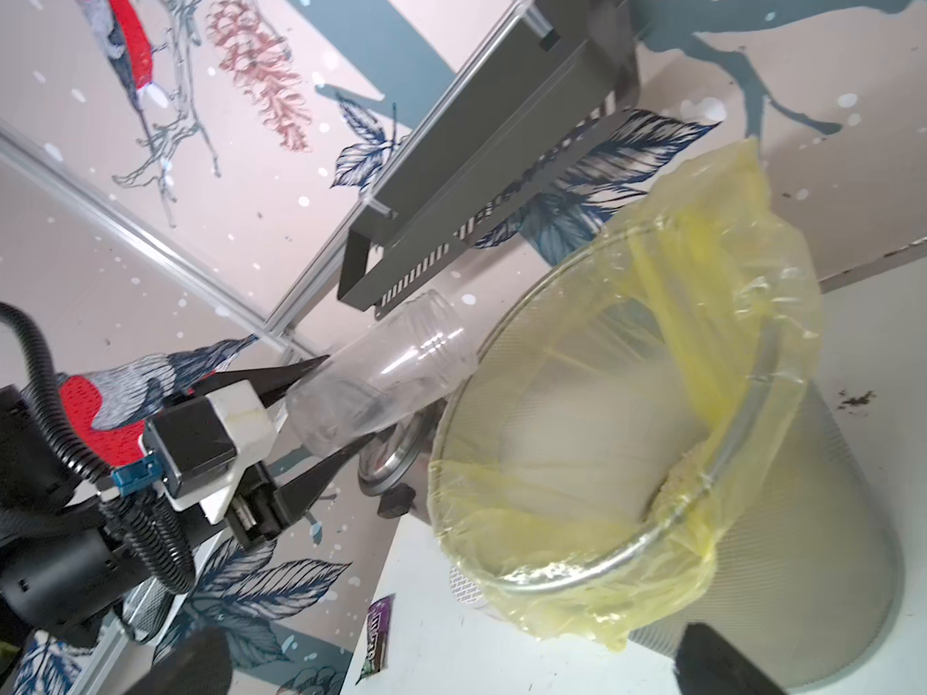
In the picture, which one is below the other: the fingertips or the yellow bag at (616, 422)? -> In the picture, the fingertips are below the yellow bag at (616, 422).
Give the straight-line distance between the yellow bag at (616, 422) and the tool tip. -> That's about 40.4 centimetres.
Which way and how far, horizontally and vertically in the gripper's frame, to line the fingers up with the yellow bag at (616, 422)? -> Move 16.3 centimetres to the right and 14.8 centimetres down.
